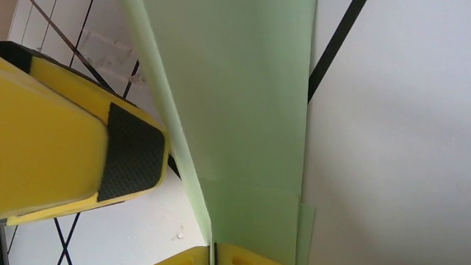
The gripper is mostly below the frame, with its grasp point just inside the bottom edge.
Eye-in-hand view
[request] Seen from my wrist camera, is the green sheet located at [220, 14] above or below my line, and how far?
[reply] 0.062 m up.
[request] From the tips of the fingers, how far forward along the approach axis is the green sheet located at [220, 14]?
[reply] 0.058 m.
